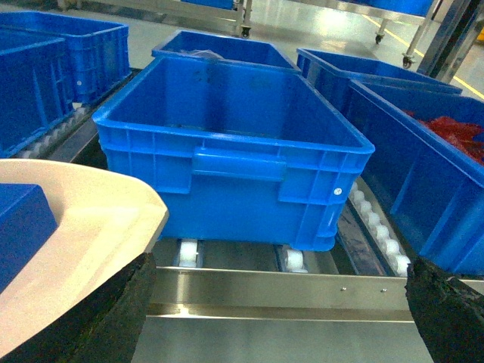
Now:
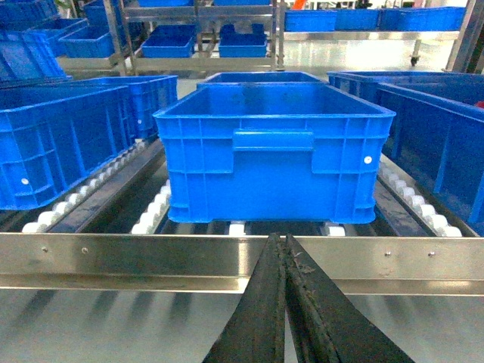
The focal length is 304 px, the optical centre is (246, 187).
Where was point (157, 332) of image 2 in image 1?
hidden
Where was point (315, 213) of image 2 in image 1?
[275, 238]
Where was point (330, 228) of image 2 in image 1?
[288, 252]
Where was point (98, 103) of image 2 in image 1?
[22, 63]
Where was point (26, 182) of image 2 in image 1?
out of view
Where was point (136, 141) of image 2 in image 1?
[74, 106]
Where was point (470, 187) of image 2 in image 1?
[427, 219]
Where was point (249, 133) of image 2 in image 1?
[213, 156]
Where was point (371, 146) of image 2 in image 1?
[344, 179]
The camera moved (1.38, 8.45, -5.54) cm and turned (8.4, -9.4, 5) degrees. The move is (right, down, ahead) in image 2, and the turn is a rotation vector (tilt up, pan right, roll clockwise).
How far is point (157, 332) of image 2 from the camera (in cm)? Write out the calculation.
Same point in image 1: hidden, so can't triangulate
Depth ≈ 66.5 cm
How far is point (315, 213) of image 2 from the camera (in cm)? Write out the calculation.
Same point in image 1: (275, 238)
Lens distortion: small
Without the rotation = (275, 238) rotated by (-8.4, 9.4, -5) degrees = (335, 283)
Shift in y = 283 - 213 = 70 px
Pixels from centre = 283 - 187 = 96 px
Depth = (focal length * move down - pixels from centre * move ahead) / shift = (304 * 8.45 - 96 * (-5.54)) / 70 = (2568.8 - (-531.84)) / 70 = 3100.64 / 70 = 44.3 cm
